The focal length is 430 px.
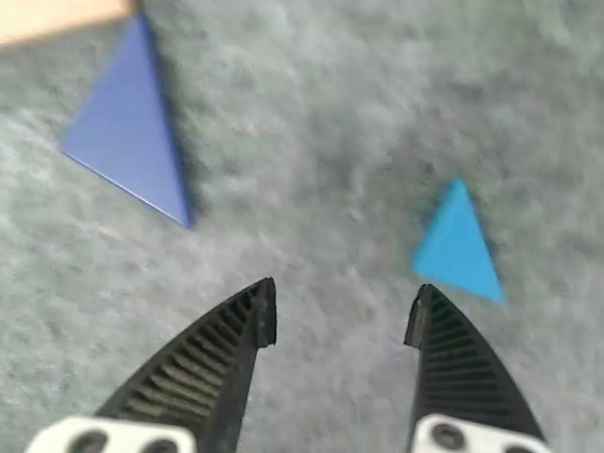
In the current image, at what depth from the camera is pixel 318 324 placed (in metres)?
0.16

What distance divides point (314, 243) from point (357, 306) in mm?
29

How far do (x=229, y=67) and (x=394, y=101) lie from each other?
0.05m

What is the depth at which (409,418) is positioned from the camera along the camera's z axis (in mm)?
169

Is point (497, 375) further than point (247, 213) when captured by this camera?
No

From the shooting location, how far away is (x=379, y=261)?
15.1cm

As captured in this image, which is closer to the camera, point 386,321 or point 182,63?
point 182,63

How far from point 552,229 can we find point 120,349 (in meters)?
0.16

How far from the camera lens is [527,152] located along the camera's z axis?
0.14 m

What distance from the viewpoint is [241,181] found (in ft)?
0.47

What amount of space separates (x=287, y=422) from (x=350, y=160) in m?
0.11

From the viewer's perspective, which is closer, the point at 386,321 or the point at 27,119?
the point at 27,119

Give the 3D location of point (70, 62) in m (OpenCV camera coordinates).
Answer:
(-0.070, -0.049, 0.132)

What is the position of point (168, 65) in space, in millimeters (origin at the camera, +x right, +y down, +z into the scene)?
(-40, -48, 133)

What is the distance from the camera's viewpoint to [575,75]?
0.13 m

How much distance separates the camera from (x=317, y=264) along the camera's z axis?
0.15 metres

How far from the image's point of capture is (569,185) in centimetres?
14.4

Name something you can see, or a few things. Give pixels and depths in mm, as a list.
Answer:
- light blue triangle [458, 248]: 142 mm
